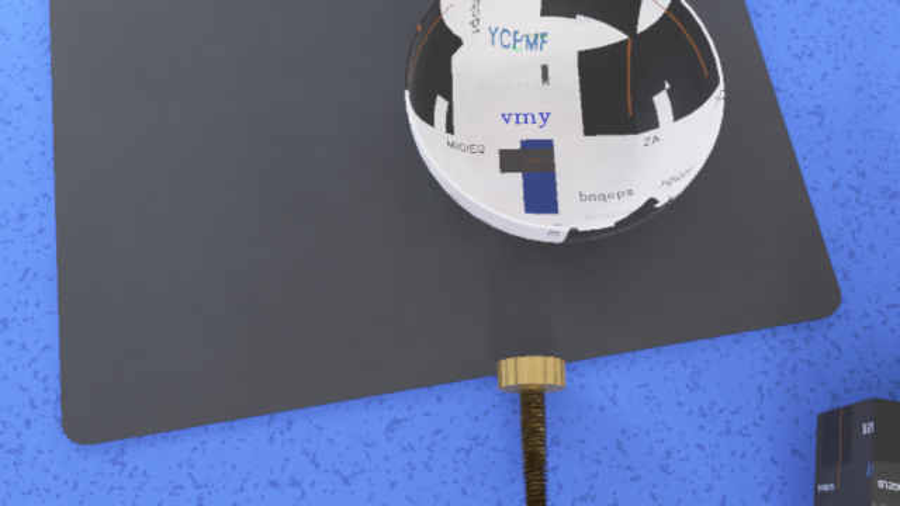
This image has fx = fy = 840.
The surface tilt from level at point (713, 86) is 86 degrees.
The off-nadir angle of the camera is 18 degrees.
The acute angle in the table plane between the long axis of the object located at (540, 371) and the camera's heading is 1 degree.
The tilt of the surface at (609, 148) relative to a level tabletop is 0 degrees.
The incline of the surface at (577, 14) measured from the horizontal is 51 degrees.
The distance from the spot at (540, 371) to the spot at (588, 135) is 5in.
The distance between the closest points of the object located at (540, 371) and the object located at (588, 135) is 2in.
